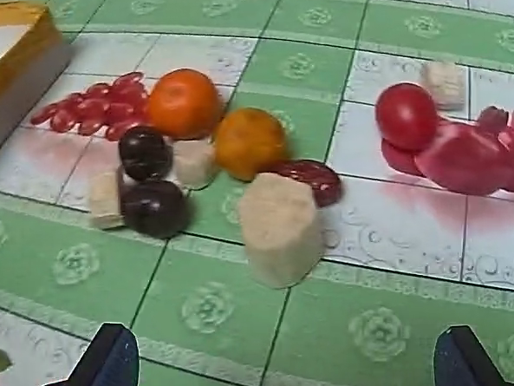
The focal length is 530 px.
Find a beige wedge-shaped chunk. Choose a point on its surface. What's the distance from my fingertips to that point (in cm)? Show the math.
Where the fingertips would meet: at (284, 339), depth ≈ 12.9 cm
Beige wedge-shaped chunk: at (282, 226), depth ≈ 19.0 cm
Ahead = object depth - fingertip depth = 19.0 - 12.9 = 6.1 cm
Right of the fingertips ≈ 0.0 cm
Down from the fingertips ≈ -2.4 cm
Total distance = √(ahead² + right² + down²) = √(6.1² + 0.0² + (-2.4)²) = 6.6 cm
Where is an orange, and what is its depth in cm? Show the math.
Pixel: (248, 140)
Edge pixels: (216, 160), (280, 123)
Size in pixels = √((280 - 216)² + (160 - 123)²) = 74 px
Actual size ≈ 3.2 cm
Depth = focal length · actual size / size in pixels = 530 · 3.2 / 74 = 22.9 cm
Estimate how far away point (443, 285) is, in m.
0.20
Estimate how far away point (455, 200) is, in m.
0.23
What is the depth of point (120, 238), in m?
0.23
